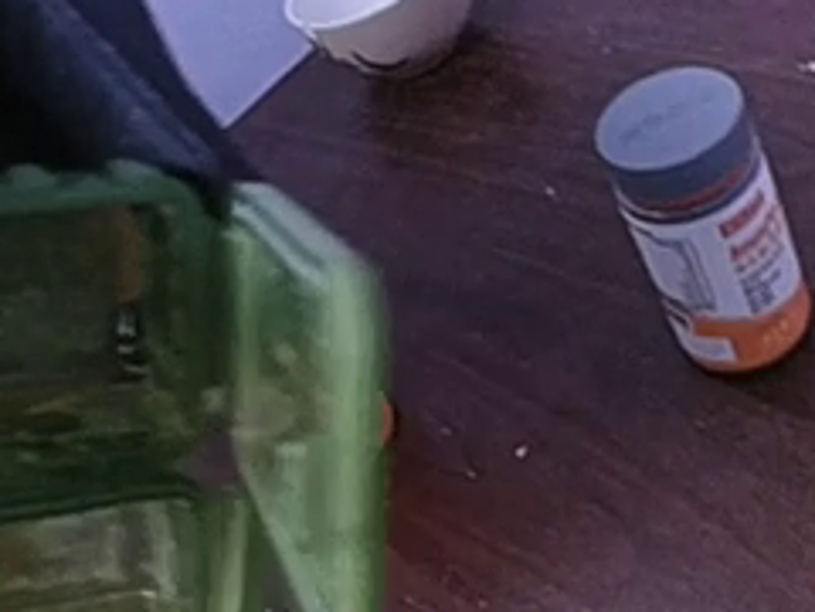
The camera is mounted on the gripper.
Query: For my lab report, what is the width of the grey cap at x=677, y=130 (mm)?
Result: 50 millimetres.
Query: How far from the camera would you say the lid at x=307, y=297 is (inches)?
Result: 3.0 inches.
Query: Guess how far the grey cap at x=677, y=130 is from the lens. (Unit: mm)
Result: 364 millimetres.
